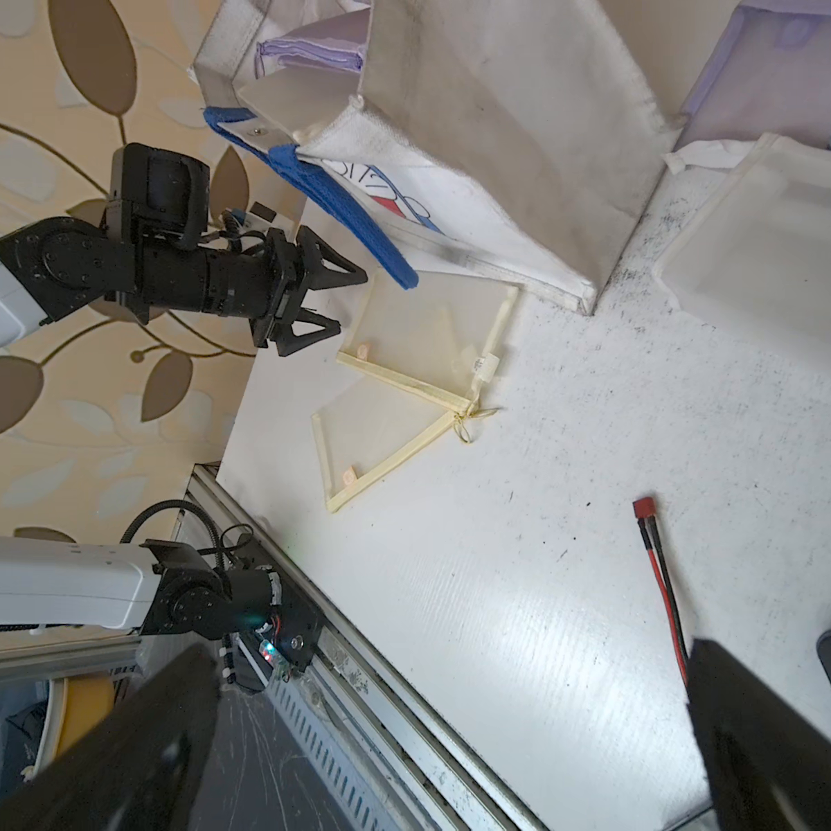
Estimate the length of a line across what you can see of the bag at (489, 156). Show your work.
Actual span ≈ 28.0 cm
Opposite edges: (260, 156), (660, 156)
Apparent span = 660 - 260 = 400 px
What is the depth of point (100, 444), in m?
0.706
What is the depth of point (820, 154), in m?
0.277
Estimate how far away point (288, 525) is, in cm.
59.2
